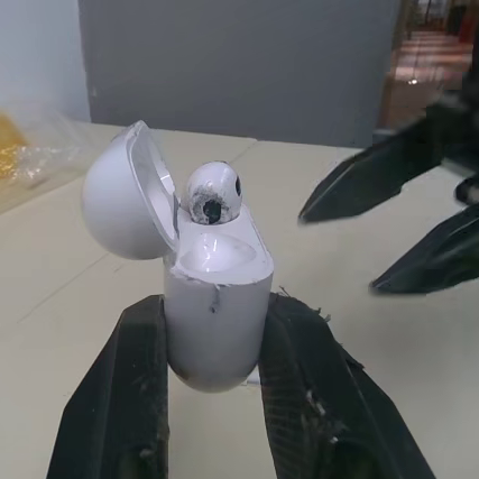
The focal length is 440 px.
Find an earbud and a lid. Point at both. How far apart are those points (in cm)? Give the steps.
Earbud: pixel (213, 193), depth ~ 8.0 cm
Lid: pixel (128, 190), depth ~ 7.5 cm
Gap across the image ~ 1.5 cm
Depth gap = 8.0 - 7.5 = 0.5 cm
Straight-line distance = sqrt(gap across the image**2 + depth gap**2) = sqrt(1.5**2 + 0.5**2) = 1.6 cm
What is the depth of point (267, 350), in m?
0.08
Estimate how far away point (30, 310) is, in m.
0.31
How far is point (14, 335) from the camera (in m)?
0.29
